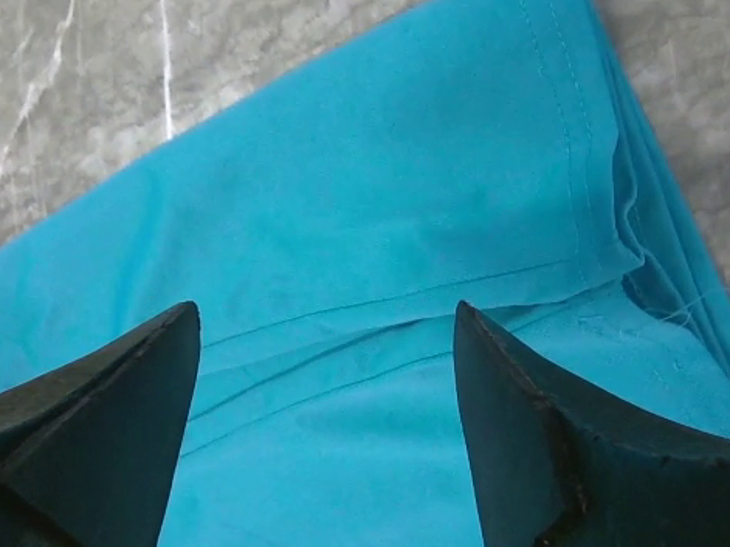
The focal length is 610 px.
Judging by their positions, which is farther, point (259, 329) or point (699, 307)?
point (259, 329)

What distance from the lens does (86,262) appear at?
0.939 feet

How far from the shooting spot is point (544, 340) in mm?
218

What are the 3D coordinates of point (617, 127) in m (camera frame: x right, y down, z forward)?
(0.080, -0.046, 0.193)

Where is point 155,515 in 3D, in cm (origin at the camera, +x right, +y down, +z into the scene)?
(-4.0, 4.6, 11.6)

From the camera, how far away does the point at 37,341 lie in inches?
12.19

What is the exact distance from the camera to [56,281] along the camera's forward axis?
0.30m

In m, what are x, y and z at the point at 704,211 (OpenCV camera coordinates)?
(0.108, -0.020, 0.196)

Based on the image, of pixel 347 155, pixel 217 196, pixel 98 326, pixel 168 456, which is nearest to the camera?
pixel 168 456

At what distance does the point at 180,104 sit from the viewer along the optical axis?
247 mm

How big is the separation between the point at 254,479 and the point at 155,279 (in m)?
0.10

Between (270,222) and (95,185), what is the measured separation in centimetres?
9.3

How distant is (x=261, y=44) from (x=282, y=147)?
40 millimetres

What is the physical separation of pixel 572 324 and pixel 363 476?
0.11m

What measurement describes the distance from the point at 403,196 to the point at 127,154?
127mm

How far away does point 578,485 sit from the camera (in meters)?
0.07

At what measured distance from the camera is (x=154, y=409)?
0.373ft

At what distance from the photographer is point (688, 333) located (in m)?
0.20

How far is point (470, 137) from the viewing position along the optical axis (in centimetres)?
20.9

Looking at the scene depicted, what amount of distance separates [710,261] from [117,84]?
0.779 ft

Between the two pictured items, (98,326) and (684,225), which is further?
(98,326)

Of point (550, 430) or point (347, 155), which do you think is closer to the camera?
point (550, 430)

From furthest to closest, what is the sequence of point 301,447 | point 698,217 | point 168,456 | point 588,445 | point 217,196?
point 301,447, point 217,196, point 698,217, point 168,456, point 588,445
